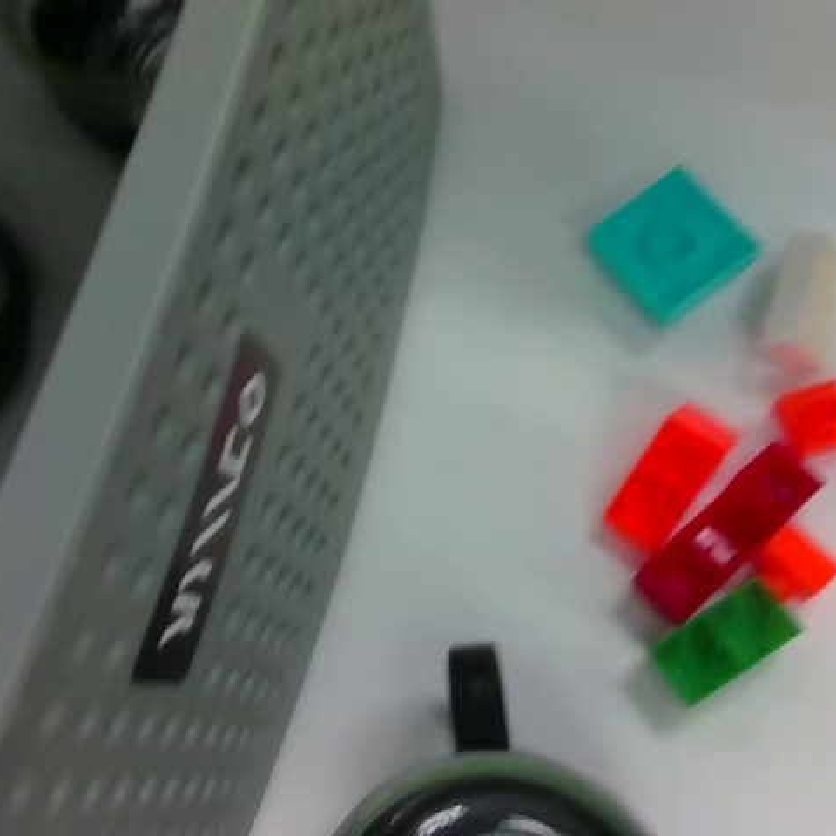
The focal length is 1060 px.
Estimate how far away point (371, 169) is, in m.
0.226
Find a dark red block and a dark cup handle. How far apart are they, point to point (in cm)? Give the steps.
Dark red block: pixel (704, 556), depth ≈ 25.5 cm
Dark cup handle: pixel (479, 727), depth ≈ 21.9 cm
Offset across the image ≈ 6.4 cm
Depth offset = 25.5 - 21.9 = 3.6 cm
Distance = √(offset across the image² + depth offset²) = √(6.4² + 3.6²) = 7.3 cm
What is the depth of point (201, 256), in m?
0.150
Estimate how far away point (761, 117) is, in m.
0.298
